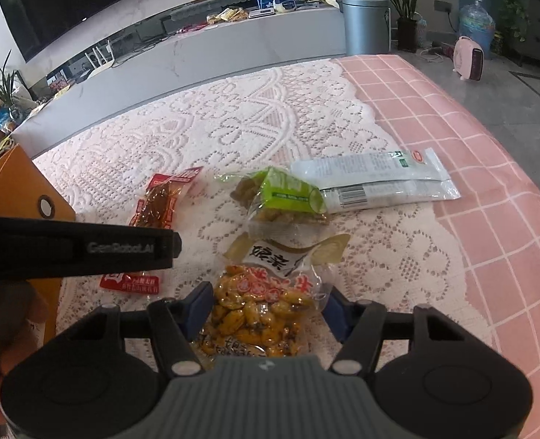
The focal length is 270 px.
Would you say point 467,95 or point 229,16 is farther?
point 229,16

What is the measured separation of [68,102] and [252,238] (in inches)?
74.14

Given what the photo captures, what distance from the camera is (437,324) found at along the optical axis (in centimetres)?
7.0

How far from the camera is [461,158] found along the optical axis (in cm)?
20.8

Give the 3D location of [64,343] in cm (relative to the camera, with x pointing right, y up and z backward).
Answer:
(-5.6, -3.4, -5.3)

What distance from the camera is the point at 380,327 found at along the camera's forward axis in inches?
2.88

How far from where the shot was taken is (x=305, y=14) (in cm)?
114.8

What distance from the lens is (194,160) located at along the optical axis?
27.1cm

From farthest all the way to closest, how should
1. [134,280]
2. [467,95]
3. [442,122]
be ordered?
[467,95] → [442,122] → [134,280]

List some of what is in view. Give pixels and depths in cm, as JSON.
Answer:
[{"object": "olive packet", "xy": [289, 257], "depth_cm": 16.6}]

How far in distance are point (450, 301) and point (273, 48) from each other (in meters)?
1.54

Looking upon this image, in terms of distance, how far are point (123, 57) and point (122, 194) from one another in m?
1.58

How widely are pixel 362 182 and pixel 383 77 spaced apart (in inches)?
8.95

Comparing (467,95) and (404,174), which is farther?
(467,95)

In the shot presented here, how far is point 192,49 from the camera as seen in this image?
1.25m

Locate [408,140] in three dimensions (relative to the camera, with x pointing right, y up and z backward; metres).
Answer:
(0.134, 0.077, -0.233)

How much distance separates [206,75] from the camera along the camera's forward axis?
1.39m

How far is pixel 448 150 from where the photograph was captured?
0.712 feet
